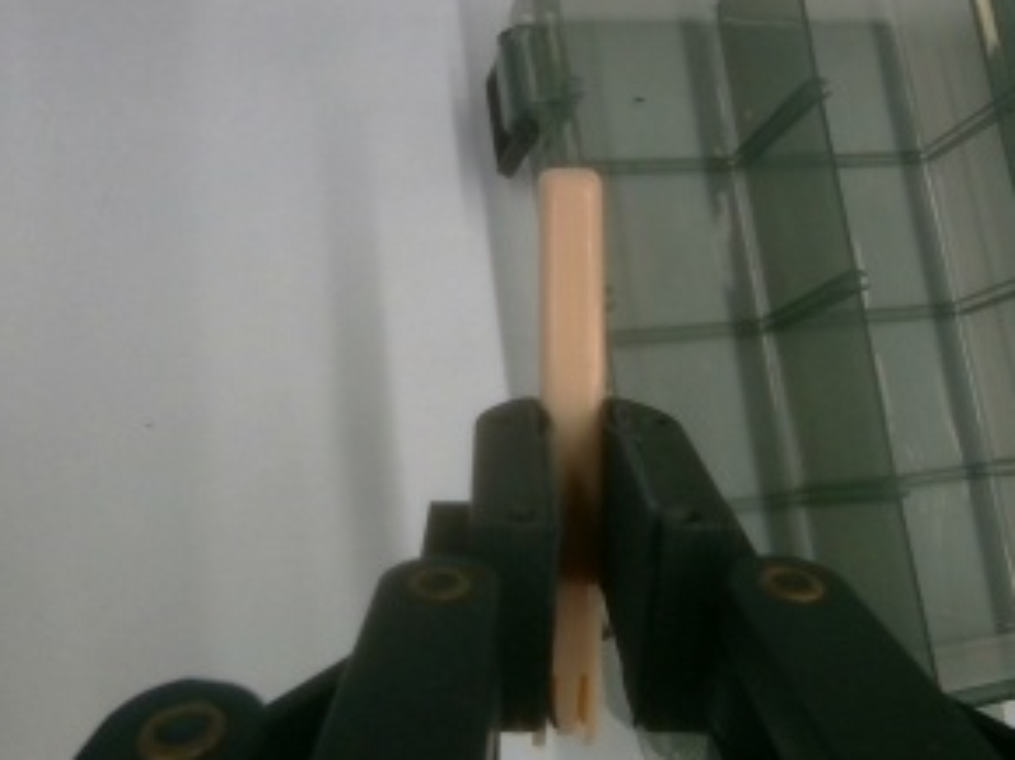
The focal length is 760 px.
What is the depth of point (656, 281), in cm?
20.8
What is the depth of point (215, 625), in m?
0.176
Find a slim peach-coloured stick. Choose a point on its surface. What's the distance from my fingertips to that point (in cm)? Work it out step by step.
Where the fingertips would meet: pixel (559, 454), depth ≈ 11.2 cm
Slim peach-coloured stick: pixel (575, 376), depth ≈ 8.9 cm
Forward = object depth − fingertip depth = 8.9 − 11.2 = -2.3 cm
Right of the fingertips ≈ 0.0 cm
Down from the fingertips ≈ -1.0 cm
Straight-line distance = √(forward² + right² + down²) = √((-2.3)² + 0.0² + (-1.0)²) = 2.5 cm
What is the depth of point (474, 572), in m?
0.068
